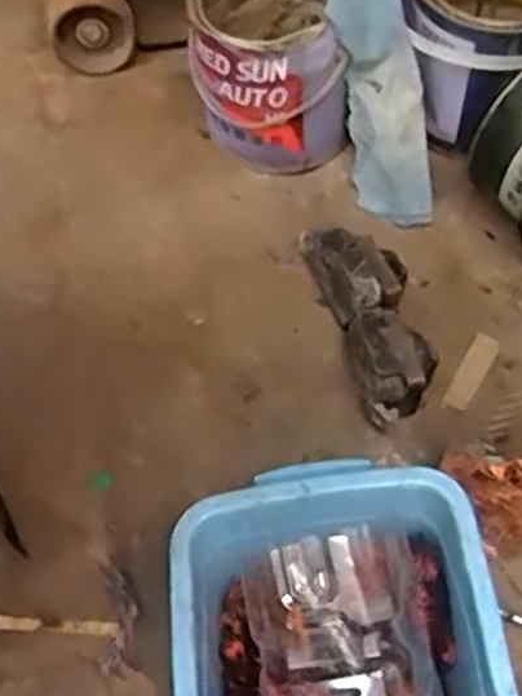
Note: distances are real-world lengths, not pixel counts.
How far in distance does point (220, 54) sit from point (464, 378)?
372 mm

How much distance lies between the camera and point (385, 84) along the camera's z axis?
2.809ft

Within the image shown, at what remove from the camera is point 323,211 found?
0.910m

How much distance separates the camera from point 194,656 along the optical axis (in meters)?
0.522

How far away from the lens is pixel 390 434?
75.2 centimetres

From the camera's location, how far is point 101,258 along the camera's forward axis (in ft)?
2.927

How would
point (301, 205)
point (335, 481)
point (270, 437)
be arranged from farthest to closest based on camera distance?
point (301, 205) > point (270, 437) > point (335, 481)

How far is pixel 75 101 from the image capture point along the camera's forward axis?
1020 mm

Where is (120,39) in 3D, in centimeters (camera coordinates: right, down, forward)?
(-15.1, -33.4, 101.4)

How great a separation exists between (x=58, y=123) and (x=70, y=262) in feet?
0.649

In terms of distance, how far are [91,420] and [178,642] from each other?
12.28 inches

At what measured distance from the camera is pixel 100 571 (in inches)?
27.82

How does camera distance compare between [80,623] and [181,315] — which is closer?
[80,623]

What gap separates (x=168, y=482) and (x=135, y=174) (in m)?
0.364

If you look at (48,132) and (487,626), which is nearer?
(487,626)

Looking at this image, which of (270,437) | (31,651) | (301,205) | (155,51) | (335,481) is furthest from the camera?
(155,51)

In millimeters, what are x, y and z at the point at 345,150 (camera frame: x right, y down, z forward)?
(86, -197, 908)

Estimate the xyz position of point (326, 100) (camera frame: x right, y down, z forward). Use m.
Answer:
(0.065, -0.242, 0.894)

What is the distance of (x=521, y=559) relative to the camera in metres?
0.699

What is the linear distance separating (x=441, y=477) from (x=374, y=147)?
1.389 feet

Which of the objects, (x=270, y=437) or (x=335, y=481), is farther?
(x=270, y=437)

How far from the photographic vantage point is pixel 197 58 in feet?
2.906

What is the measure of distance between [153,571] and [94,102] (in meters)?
0.554
